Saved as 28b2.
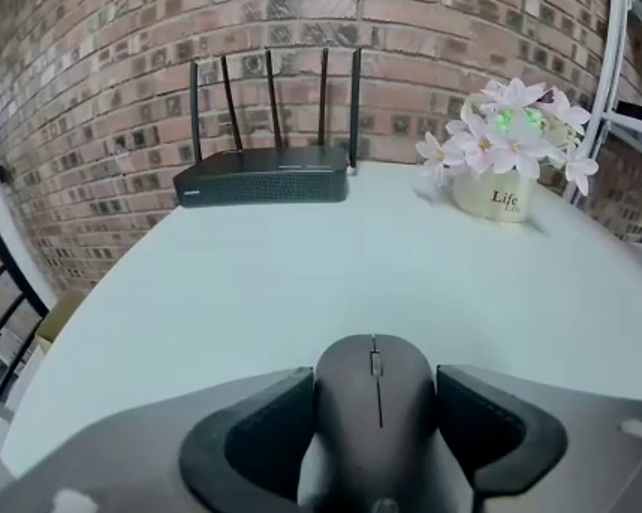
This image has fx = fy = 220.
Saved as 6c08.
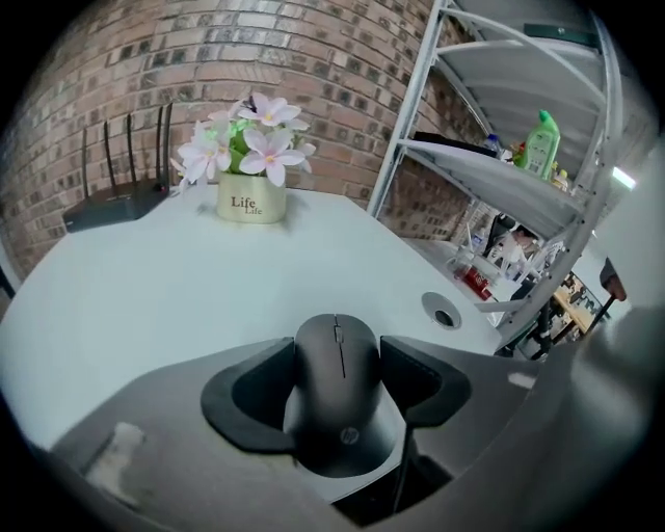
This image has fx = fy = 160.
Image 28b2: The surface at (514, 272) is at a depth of 171 mm.
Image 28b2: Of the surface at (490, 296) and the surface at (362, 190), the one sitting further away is the surface at (362, 190).
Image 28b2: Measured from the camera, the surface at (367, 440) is 71 mm away.
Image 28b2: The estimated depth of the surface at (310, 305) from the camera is 166 mm.
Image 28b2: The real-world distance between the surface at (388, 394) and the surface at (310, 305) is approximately 92 mm.
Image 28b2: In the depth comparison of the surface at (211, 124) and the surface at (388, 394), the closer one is the surface at (388, 394).
